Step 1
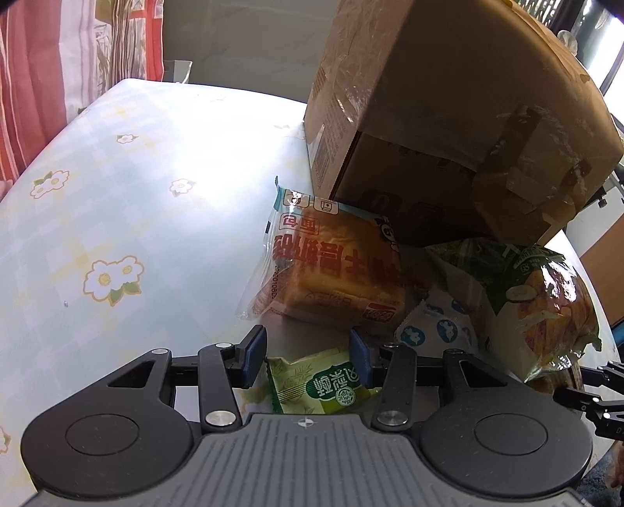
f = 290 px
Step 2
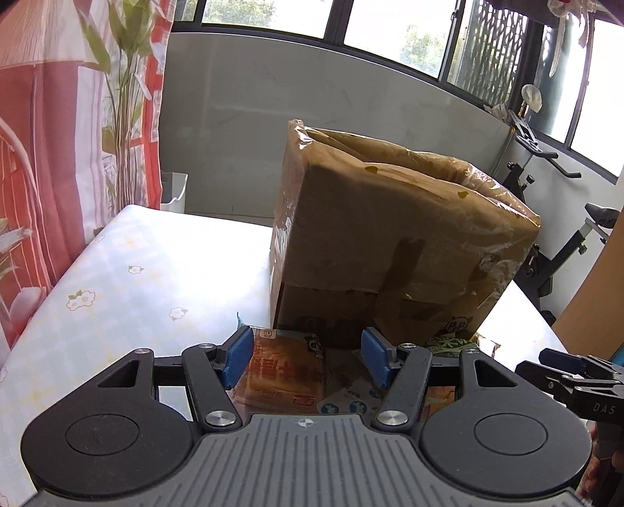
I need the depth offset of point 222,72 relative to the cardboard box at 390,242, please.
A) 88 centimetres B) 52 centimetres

A

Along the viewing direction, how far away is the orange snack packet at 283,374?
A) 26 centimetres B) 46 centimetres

A

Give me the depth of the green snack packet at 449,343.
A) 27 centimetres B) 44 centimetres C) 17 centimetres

A

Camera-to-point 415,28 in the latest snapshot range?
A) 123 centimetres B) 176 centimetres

A

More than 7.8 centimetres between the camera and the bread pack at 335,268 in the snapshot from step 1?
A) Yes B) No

A

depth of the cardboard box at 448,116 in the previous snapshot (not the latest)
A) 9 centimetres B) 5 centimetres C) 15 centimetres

C

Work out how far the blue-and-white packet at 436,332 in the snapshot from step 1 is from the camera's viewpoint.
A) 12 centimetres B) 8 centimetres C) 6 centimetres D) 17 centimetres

D

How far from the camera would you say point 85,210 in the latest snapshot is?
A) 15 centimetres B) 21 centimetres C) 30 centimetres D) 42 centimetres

D

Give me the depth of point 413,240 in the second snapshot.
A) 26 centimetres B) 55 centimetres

A

